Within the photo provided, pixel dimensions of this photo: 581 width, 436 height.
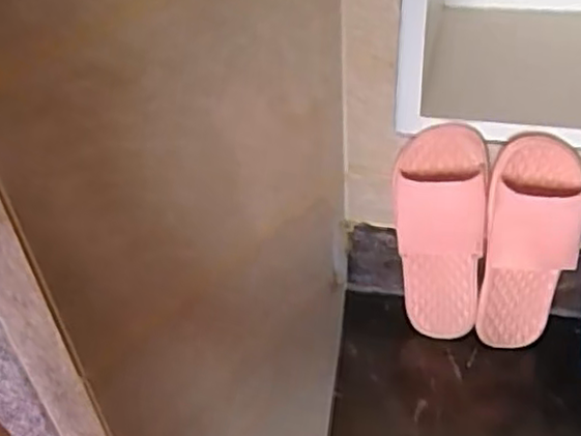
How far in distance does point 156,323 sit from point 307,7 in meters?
0.332

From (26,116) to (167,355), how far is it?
1.022 ft

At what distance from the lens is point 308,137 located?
77.1cm

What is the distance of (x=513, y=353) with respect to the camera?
0.860 meters

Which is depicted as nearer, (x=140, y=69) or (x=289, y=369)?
(x=140, y=69)

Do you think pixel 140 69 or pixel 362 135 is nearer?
pixel 140 69

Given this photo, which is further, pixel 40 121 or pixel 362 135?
pixel 362 135

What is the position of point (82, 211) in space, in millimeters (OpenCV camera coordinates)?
(-167, -5, 571)

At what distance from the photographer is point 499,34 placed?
96.7 centimetres

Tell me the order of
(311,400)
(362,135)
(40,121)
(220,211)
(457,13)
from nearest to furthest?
(40,121), (220,211), (362,135), (457,13), (311,400)

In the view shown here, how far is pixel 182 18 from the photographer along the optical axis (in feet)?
1.826

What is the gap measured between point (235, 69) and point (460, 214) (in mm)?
301

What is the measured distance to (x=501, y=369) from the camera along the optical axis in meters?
0.857

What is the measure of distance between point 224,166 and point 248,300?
0.653 feet

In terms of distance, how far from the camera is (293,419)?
1.057 meters

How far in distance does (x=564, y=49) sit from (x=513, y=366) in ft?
1.383

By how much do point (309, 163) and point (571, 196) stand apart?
0.912ft

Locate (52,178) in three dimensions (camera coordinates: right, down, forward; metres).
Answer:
(-0.179, -0.030, 0.536)

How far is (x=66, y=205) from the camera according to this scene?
1.835ft

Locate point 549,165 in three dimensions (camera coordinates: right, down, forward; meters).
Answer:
(0.267, -0.054, 0.741)

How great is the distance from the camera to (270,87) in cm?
70.2

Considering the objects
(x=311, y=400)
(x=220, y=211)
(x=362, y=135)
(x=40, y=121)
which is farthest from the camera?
(x=311, y=400)

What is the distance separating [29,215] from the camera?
54.0cm
